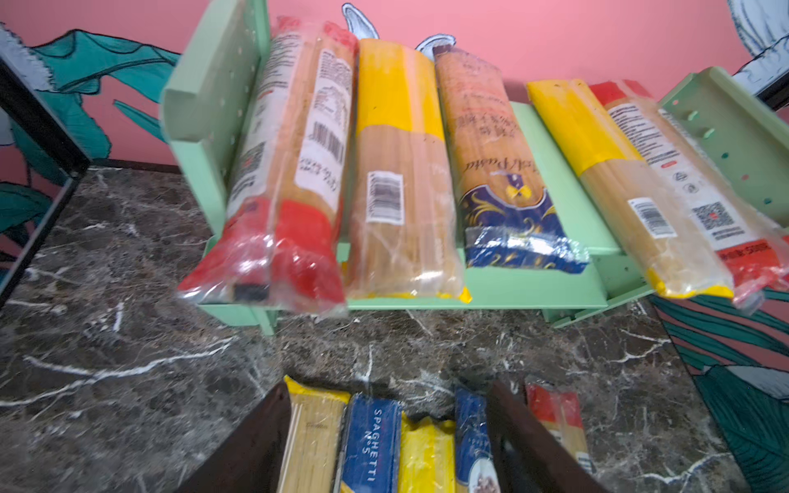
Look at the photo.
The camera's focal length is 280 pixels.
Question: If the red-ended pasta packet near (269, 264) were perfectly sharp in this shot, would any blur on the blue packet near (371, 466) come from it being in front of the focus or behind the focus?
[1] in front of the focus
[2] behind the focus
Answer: 2

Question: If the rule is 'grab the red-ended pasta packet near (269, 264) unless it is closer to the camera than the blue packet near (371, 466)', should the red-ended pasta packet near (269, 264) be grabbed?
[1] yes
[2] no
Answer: 2

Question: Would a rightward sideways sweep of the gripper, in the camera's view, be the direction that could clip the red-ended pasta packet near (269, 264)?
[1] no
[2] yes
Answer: 1

